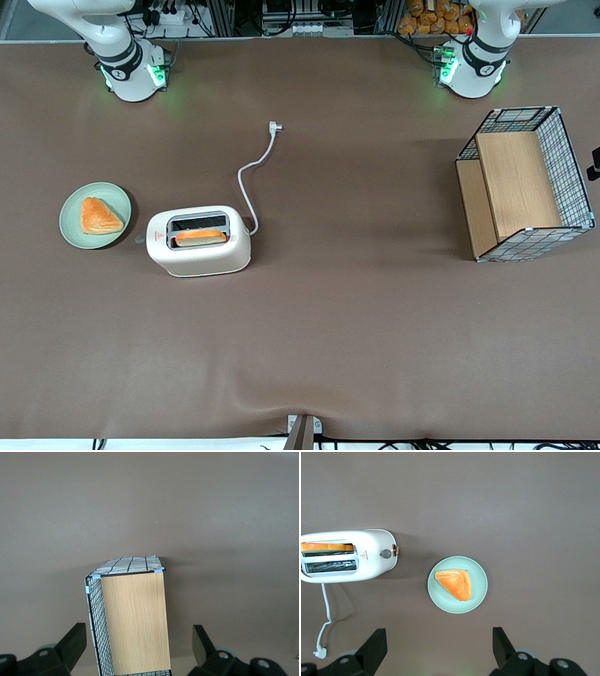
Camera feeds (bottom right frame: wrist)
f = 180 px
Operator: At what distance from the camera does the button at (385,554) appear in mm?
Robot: 455
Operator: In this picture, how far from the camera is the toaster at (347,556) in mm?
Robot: 448
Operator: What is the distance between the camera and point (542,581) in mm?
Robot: 627
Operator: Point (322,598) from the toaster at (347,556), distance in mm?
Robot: 302
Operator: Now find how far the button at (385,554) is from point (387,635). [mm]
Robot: 359
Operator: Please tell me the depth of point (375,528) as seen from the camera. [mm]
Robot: 590
